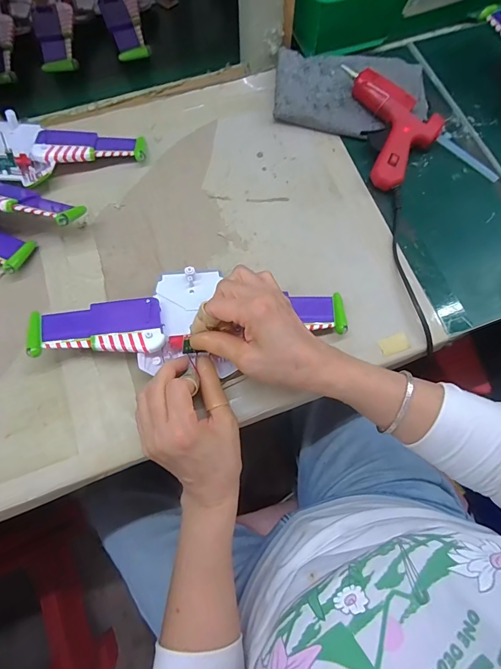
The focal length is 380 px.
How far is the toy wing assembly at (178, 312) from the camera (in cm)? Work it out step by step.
Opposite edges: (26, 335), (341, 295)
Actual size ≈ 30.8 cm
Size in pixels = √((341 - 26)² + (335 - 295)²) = 318 px
Depth = focal length · actual size / size in pixels = 380 · 30.8 / 318 = 36.8 cm
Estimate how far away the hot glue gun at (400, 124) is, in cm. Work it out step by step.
Opposite edges: (367, 68), (398, 186)
Actual size ≈ 14.5 cm
Size in pixels = √((398 - 367)² + (186 - 68)²) = 122 px
Depth = focal length · actual size / size in pixels = 380 · 14.5 / 122 = 45.2 cm
